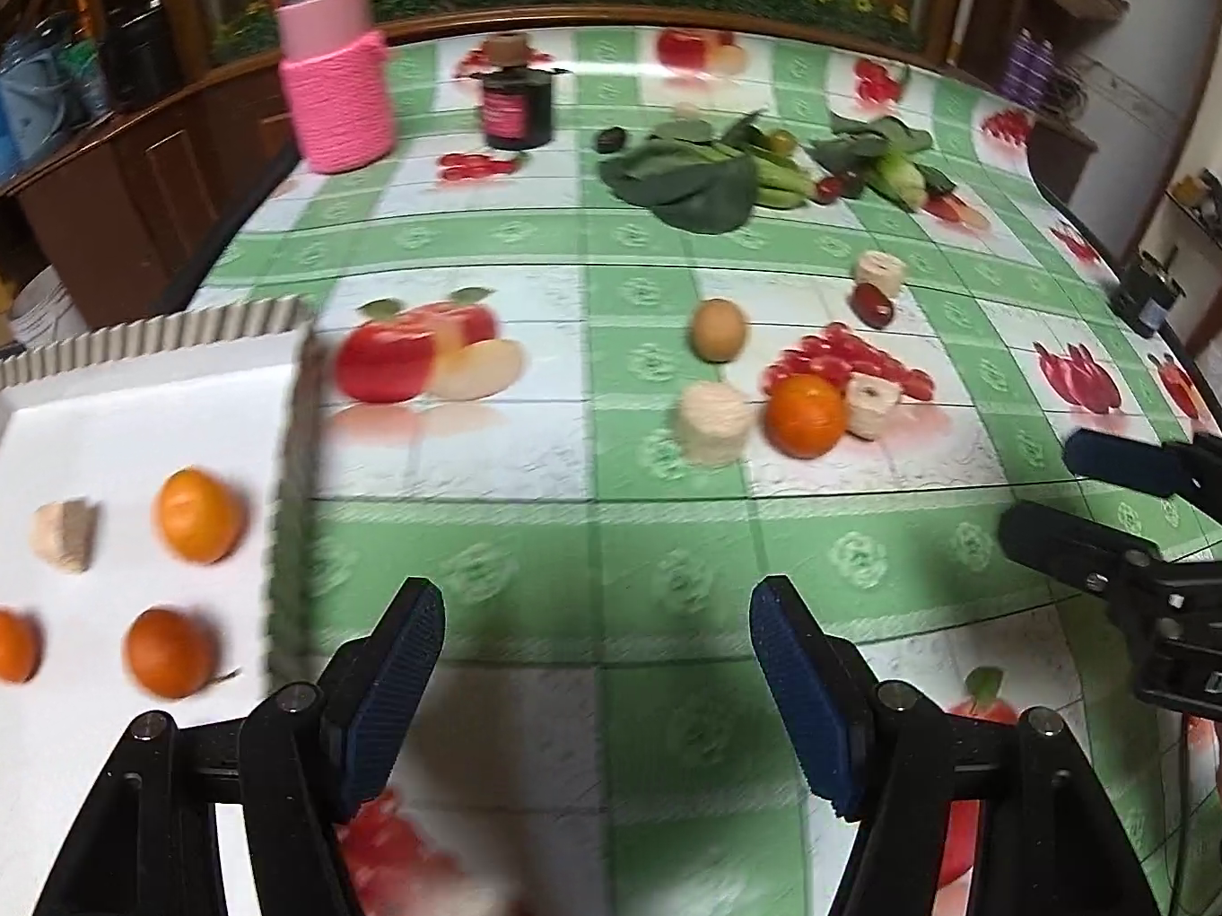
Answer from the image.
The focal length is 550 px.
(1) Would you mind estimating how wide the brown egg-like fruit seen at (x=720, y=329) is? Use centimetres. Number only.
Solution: 2.6
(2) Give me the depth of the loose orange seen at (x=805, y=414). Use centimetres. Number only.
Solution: 19.3
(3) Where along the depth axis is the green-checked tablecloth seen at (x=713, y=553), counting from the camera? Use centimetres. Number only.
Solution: 18.4
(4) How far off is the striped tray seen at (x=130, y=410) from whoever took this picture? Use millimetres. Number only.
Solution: 196
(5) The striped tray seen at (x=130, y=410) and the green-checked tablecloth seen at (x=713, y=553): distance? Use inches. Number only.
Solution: 10.6
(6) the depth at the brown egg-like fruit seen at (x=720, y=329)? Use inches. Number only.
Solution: 8.8
